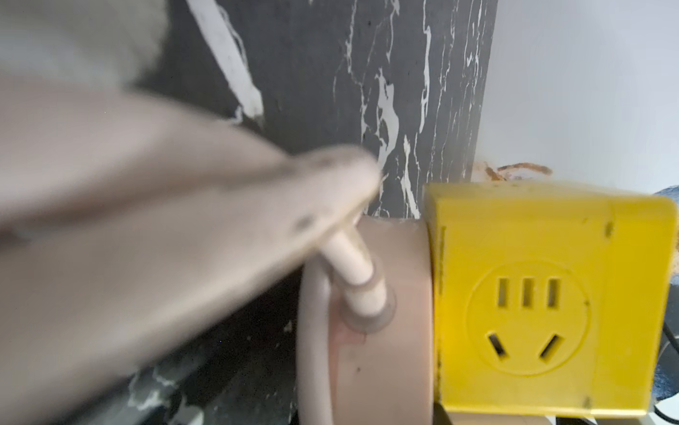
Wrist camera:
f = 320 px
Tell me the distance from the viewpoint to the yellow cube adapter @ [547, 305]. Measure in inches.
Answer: approximately 3.1 in
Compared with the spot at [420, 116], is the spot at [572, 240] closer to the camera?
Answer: yes
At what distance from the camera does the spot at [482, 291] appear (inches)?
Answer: approximately 3.2 in
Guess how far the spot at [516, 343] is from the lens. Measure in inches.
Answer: approximately 3.2 in
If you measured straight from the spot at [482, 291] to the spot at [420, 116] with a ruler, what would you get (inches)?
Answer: approximately 4.7 in
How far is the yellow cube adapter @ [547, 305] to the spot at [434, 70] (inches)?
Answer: approximately 5.7 in
